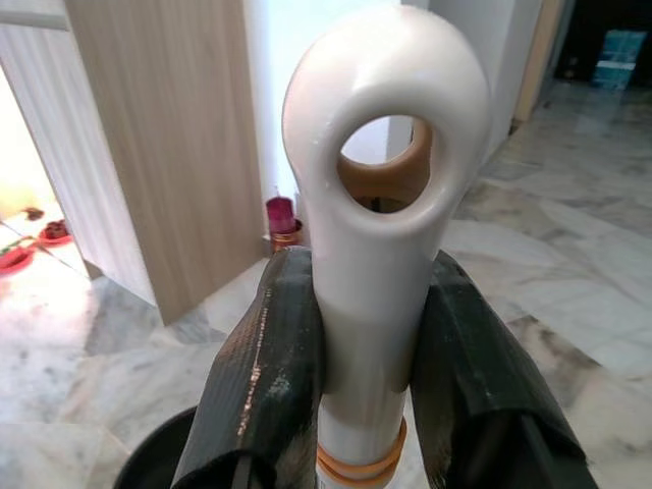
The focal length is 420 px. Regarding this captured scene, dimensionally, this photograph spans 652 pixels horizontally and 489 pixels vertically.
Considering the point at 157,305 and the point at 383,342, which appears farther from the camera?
the point at 157,305

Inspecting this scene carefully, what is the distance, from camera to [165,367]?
3.344 ft

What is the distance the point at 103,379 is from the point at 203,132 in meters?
0.65

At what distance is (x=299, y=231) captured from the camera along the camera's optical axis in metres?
1.17

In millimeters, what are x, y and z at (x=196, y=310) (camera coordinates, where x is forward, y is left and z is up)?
(1188, 390, -194)

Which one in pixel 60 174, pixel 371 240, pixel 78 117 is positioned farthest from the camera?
pixel 60 174

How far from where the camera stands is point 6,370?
1004 millimetres

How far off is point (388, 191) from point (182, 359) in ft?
3.57

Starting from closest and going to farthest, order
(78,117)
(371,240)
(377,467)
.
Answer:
(371,240) → (377,467) → (78,117)

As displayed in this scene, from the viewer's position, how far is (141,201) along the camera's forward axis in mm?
956

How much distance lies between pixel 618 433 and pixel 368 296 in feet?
3.66

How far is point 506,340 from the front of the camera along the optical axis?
0.211 feet

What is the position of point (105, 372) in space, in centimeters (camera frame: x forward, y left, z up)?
(100.3, 55.4, -31.8)

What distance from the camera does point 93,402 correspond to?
93.9 cm

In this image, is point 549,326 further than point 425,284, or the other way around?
point 549,326

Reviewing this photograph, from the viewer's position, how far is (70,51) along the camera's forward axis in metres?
0.79

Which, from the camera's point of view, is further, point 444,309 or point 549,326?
point 549,326

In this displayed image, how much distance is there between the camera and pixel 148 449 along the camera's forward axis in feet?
1.96

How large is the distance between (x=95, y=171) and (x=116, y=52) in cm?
27.3

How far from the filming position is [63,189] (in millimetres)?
1091

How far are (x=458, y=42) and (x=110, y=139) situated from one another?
94.8 centimetres

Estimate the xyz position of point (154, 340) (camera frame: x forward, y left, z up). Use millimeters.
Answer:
(1090, 470, -260)

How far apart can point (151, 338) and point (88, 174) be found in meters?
0.45
